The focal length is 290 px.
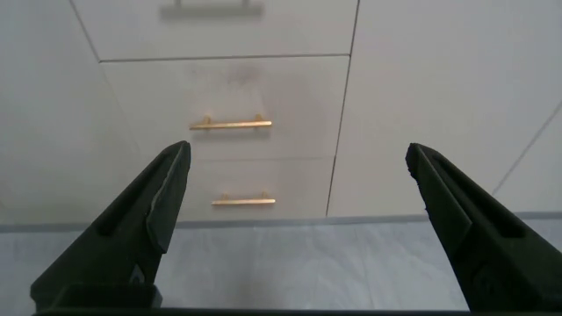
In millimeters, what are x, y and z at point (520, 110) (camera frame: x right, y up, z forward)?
(513, 98, 600)

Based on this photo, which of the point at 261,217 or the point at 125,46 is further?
the point at 261,217

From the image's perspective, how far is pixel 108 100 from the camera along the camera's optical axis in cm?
51.6

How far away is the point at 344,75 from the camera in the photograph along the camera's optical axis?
50.7 cm

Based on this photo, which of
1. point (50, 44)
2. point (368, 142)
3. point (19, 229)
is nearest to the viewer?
point (50, 44)

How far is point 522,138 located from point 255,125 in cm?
62.9

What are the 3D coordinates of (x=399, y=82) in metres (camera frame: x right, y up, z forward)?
(0.224, 0.136, 0.528)

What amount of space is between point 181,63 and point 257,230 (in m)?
0.548

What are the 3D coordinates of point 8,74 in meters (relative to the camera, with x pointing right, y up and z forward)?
(-0.453, 0.137, 0.471)

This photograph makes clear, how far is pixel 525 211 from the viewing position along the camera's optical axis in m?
0.878

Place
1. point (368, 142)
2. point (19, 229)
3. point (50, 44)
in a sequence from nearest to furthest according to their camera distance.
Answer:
point (50, 44) < point (368, 142) < point (19, 229)

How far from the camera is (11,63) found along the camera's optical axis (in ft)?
1.501

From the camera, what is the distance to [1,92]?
49.7 cm

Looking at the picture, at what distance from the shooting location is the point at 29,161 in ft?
2.072

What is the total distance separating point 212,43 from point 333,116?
267 mm

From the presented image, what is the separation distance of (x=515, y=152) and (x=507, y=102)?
196 mm

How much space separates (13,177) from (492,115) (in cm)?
110.4

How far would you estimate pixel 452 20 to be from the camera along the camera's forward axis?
44.7 cm

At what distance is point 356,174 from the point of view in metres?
0.720

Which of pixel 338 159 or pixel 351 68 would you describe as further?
pixel 338 159

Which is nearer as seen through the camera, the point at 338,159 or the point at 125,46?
the point at 125,46

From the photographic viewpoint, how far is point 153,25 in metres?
0.424

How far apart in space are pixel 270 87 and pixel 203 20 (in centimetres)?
15.5
